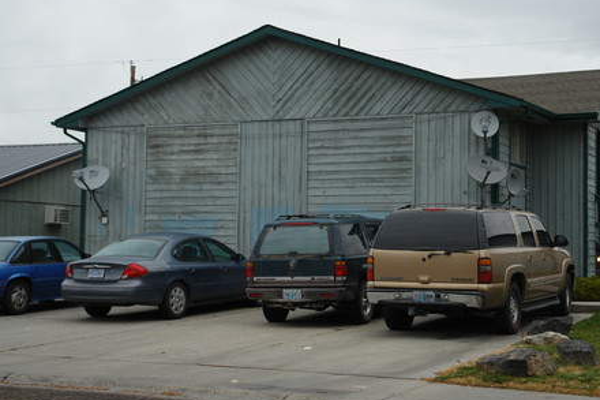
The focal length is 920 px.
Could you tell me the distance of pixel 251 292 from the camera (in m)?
15.5

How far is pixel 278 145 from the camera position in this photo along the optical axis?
21.9 metres

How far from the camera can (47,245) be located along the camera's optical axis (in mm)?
19336

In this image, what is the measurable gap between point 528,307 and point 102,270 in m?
7.34

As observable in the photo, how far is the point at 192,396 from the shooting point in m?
9.71

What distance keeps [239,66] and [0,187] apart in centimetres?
926

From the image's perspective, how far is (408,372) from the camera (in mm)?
10715

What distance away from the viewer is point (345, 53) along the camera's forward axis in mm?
20909

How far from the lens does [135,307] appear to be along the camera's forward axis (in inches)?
778

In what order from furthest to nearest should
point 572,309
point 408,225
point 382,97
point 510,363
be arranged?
1. point 382,97
2. point 572,309
3. point 408,225
4. point 510,363

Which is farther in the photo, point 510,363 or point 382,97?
point 382,97

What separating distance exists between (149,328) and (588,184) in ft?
37.1

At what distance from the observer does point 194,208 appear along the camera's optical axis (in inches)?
898

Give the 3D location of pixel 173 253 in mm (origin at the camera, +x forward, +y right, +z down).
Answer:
(17019, -2308, 974)

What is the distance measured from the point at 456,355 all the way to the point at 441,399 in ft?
9.94

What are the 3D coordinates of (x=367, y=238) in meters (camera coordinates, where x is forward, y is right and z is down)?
(15.83, 1.16, 0.66)

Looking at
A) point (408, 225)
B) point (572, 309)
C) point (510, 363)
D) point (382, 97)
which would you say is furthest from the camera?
point (382, 97)

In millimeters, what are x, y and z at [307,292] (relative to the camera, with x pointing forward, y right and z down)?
(14895, 123, 1497)

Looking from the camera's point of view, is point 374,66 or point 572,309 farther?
point 374,66

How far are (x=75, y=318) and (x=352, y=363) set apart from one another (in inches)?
301

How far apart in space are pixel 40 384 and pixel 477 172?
419 inches

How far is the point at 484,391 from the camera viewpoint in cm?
931
